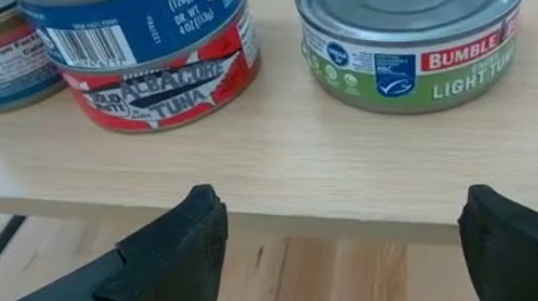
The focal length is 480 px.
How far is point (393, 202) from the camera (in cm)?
14.8
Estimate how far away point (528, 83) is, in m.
0.18
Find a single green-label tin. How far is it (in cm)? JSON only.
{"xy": [413, 20], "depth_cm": 16.5}
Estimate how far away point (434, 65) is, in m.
0.16
